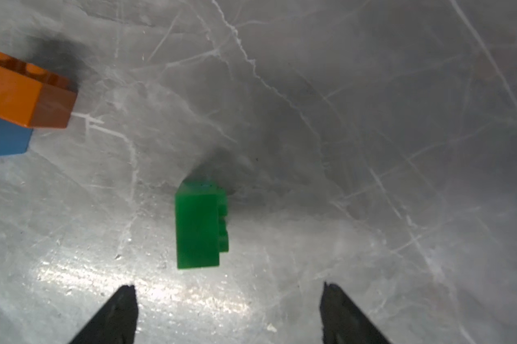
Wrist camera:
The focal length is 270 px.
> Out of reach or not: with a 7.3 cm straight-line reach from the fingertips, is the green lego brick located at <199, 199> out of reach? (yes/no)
No.
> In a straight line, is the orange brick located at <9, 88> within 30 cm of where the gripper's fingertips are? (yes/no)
Yes.
